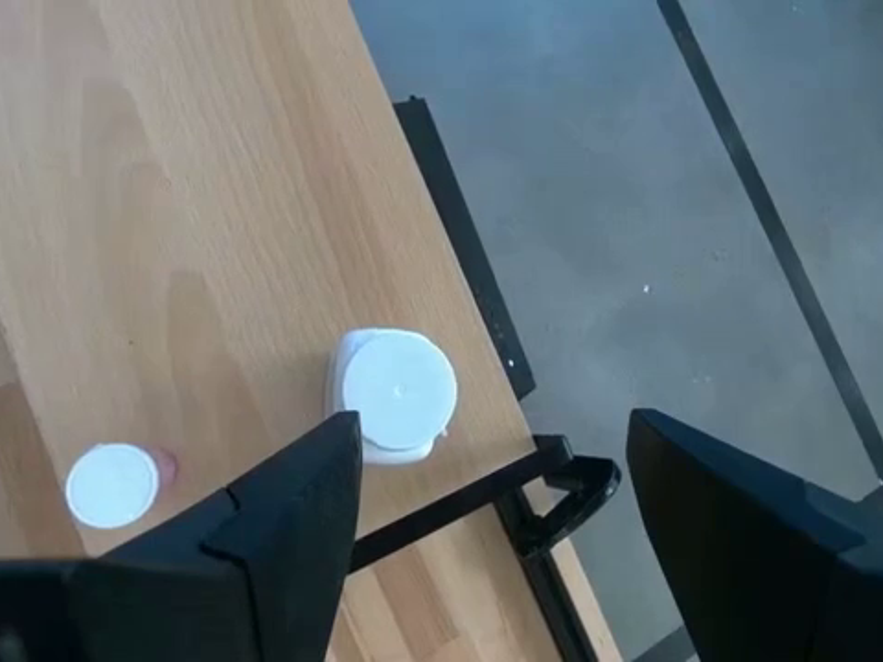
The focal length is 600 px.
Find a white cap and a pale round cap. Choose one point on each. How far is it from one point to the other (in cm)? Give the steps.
White cap: at (111, 488), depth ≈ 18.9 cm
Pale round cap: at (396, 376), depth ≈ 19.8 cm
Offset across the image ≈ 9.7 cm
Depth offset = 19.8 - 18.9 = 0.9 cm
Total distance = √(offset across the image² + depth offset²) = √(9.7² + 0.9²) = 9.7 cm
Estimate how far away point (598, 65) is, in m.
1.60
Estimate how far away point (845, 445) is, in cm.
167.4
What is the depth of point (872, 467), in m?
1.69
